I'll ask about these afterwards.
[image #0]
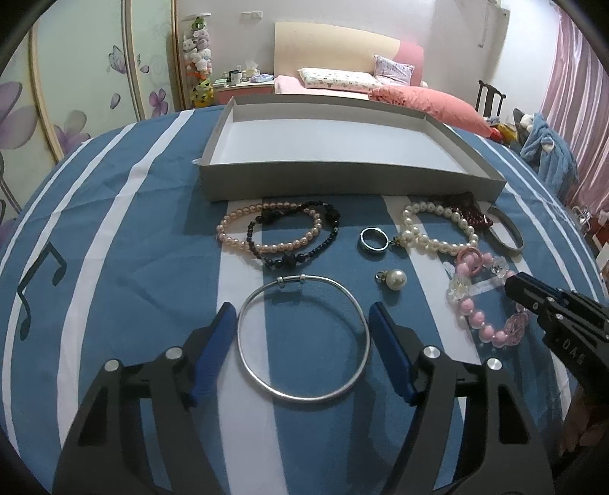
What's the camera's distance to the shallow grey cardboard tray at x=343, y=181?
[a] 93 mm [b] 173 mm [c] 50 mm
[b] 173 mm

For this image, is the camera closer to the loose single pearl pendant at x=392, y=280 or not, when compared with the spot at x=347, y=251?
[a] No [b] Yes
[b] Yes

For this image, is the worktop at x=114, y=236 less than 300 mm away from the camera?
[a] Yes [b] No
[a] Yes

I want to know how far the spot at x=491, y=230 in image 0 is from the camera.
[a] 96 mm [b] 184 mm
[b] 184 mm

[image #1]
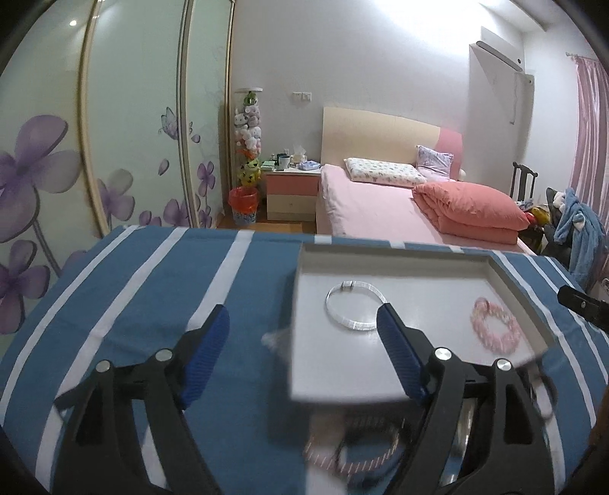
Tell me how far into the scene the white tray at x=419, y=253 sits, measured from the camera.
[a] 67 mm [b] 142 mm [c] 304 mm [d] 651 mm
[c] 304 mm

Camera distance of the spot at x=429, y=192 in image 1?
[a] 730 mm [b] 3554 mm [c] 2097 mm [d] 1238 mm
[d] 1238 mm

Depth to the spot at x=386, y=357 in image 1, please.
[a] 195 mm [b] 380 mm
[a] 195 mm

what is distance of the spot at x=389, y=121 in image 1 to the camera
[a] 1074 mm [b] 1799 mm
[b] 1799 mm

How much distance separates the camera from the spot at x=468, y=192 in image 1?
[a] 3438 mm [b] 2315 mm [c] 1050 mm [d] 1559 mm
[c] 1050 mm

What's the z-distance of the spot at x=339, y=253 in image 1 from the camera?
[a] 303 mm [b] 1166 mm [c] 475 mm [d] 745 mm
[a] 303 mm

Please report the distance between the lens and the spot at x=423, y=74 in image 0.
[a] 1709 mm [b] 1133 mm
[a] 1709 mm

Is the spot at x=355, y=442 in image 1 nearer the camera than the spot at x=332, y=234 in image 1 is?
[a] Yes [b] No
[a] Yes

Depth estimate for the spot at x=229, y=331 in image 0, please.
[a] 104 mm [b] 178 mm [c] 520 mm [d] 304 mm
[a] 104 mm

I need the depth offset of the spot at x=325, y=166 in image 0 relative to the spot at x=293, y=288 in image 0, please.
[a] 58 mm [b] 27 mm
[b] 27 mm

